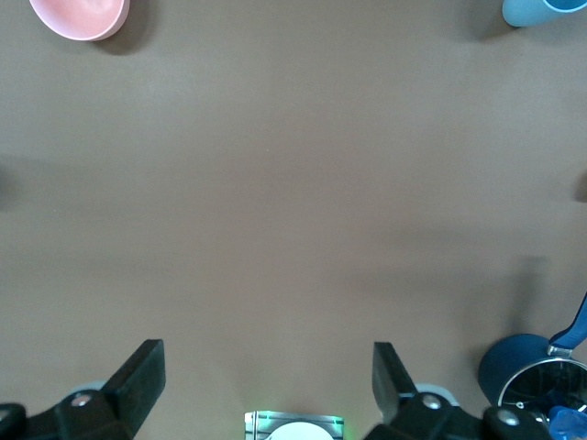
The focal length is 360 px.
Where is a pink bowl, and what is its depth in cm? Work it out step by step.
Location: (79, 17)
Edges: (41, 20), (125, 20)
Size in pixels = 125 - 41 = 84 px
Real size ≈ 11.0 cm
Depth = focal length × real size / size in pixels = 360 × 11.0 / 84 = 47.1 cm
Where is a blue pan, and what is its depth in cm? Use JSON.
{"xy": [513, 362], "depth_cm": 59.3}
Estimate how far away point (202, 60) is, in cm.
54.5
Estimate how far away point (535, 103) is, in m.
0.546
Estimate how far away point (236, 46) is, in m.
0.538
